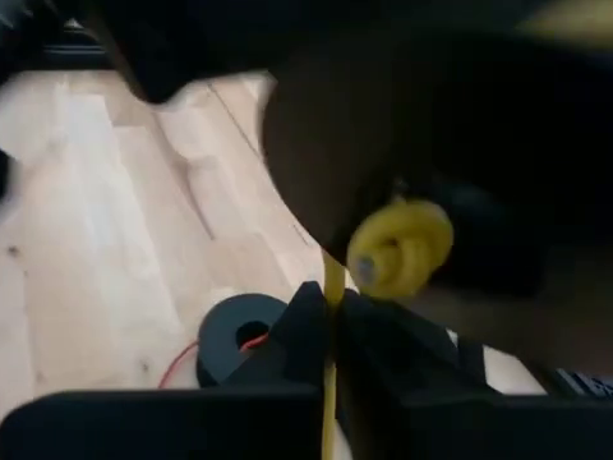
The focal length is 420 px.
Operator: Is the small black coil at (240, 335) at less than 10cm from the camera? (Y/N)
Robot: N
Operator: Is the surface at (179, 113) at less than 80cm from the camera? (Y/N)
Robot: Y
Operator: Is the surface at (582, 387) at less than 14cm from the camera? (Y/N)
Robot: N
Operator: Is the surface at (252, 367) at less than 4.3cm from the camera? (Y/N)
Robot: N
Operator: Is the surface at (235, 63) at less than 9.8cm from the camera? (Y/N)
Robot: Y
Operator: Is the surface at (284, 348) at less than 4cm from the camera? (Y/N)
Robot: N
